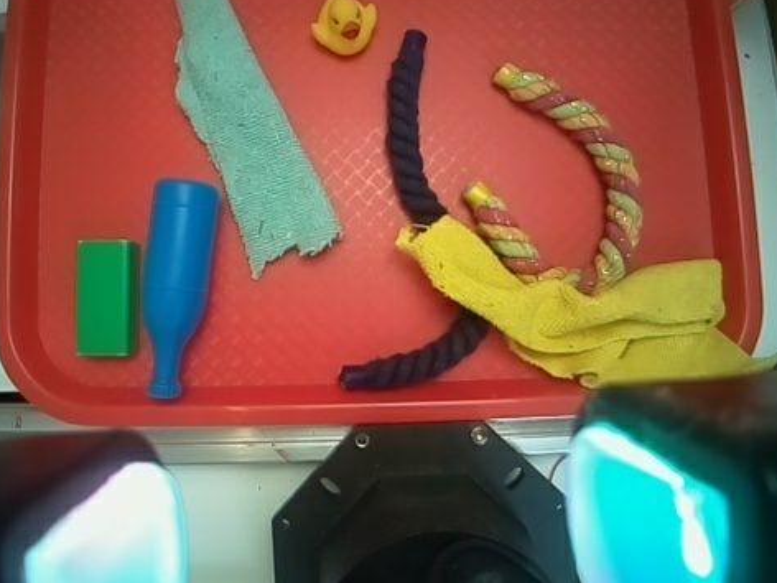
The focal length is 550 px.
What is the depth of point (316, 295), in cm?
29.2
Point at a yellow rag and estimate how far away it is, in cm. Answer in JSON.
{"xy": [604, 317], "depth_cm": 27.7}
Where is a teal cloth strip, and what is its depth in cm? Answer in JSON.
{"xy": [244, 145], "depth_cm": 29.1}
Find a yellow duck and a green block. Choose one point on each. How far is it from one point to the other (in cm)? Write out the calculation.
Yellow duck: at (346, 23), depth ≈ 29.2 cm
Green block: at (107, 300), depth ≈ 27.6 cm
Gap across the image ≈ 19.3 cm
Depth gap = 29.2 - 27.6 = 1.6 cm
Total distance = √(gap across the image² + depth gap²) = √(19.3² + 1.6²) = 19.4 cm
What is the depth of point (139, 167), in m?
0.295
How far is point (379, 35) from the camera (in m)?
0.302
